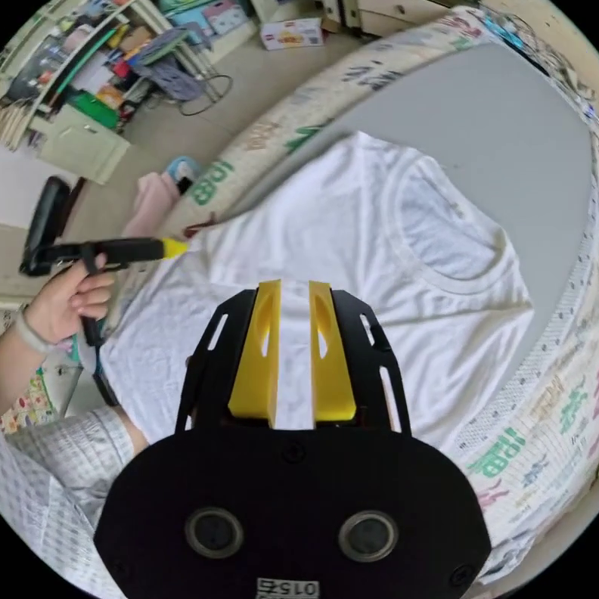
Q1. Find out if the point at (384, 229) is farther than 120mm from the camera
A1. yes

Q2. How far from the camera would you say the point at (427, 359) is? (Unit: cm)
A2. 23.1cm

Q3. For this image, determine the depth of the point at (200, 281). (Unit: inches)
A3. 12.0in

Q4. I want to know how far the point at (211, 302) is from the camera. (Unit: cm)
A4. 30.1cm

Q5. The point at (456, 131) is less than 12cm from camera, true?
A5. no

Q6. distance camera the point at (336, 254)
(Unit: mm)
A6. 261mm

